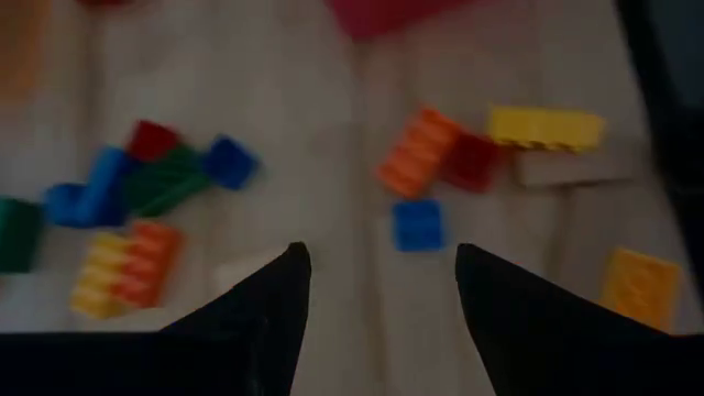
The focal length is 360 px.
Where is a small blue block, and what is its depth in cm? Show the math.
Pixel: (231, 164)
Endpoints: (209, 149), (248, 178)
Span in the image = sqrt((248 - 209)^2 + (178 - 149)^2) = 49 px
Real span: about 3.8 cm
Depth = focal length * real span / span in the image = 360 * 3.8 / 49 = 27.9 cm
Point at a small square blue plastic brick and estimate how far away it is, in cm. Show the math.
Pixel: (419, 231)
Endpoints: (394, 227), (443, 224)
Span in the image = sqrt((443 - 394)^2 + (227 - 224)^2) = 49 px
Real span: about 3.2 cm
Depth = focal length * real span / span in the image = 360 * 3.2 / 49 = 23.5 cm
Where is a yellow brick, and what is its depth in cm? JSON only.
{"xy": [639, 296], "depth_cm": 20.6}
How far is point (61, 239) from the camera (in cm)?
31.8
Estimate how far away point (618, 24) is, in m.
0.260
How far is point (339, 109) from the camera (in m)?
0.290
